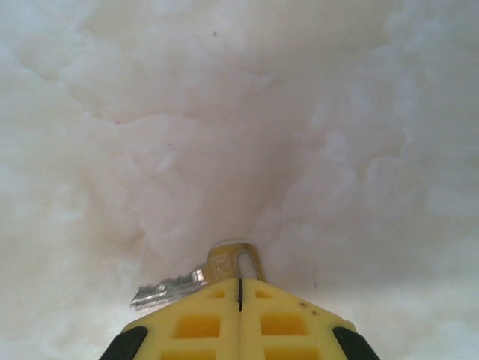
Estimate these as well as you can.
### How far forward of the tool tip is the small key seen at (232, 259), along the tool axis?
Something like 0.020 metres.

